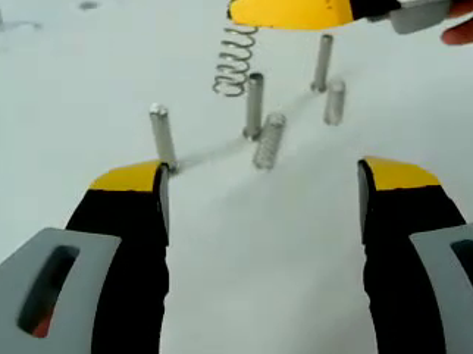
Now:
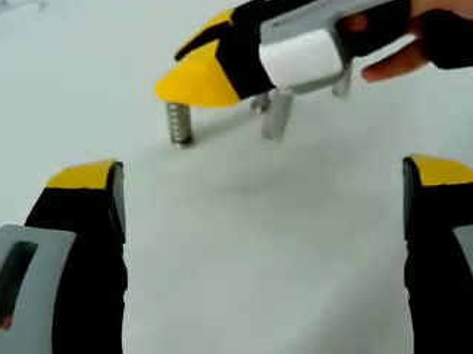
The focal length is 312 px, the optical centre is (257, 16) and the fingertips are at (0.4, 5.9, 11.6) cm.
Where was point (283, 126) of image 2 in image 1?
[272, 154]
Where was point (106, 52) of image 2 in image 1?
[102, 75]
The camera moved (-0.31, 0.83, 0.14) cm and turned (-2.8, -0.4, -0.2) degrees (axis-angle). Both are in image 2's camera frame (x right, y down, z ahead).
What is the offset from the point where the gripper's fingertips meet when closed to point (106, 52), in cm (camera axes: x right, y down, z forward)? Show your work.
In image 1: (102, 75)
Lens distortion: too large to triangulate
Depth ≈ 29.7 cm
Right of the camera ≈ -15.8 cm
Down from the camera ≈ 3.7 cm
Offset = (right, down, depth) − fingertips = (-15.8, 3.7, 29.7) − (0.4, 5.9, 11.6) = (-16.2, -2.2, 18.1) cm
Is that point where the fingertips would close? no
